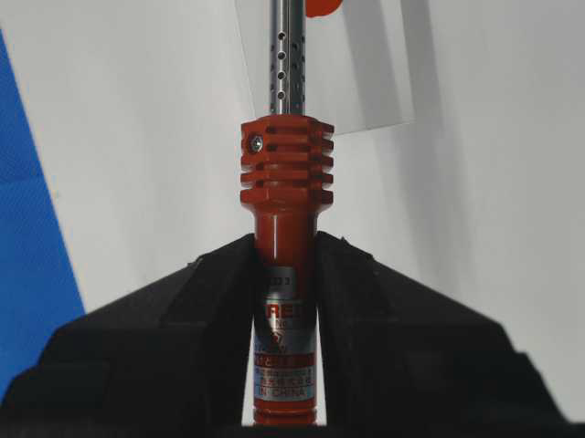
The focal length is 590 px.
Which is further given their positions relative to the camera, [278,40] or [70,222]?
[70,222]

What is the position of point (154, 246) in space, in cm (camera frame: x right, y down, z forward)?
(-5.3, 0.8, 23.4)

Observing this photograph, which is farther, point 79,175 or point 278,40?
point 79,175

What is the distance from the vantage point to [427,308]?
0.297ft

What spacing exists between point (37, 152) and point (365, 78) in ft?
0.413

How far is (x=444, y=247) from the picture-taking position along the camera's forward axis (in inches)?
9.29

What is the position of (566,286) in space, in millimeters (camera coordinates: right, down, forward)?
(113, 24, 241)

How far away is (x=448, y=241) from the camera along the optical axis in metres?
0.235

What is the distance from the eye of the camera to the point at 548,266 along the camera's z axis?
239 mm

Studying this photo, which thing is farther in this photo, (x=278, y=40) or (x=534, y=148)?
(x=534, y=148)

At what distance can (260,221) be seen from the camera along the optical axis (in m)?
0.145

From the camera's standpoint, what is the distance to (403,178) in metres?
0.229

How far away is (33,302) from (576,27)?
0.237 metres

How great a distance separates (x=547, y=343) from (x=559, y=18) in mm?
129

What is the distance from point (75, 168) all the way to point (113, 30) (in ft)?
0.175

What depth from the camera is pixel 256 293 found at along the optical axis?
142 millimetres

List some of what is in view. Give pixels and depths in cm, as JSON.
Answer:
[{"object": "soldering iron", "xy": [286, 182], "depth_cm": 13.9}]

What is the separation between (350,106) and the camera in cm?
20.4
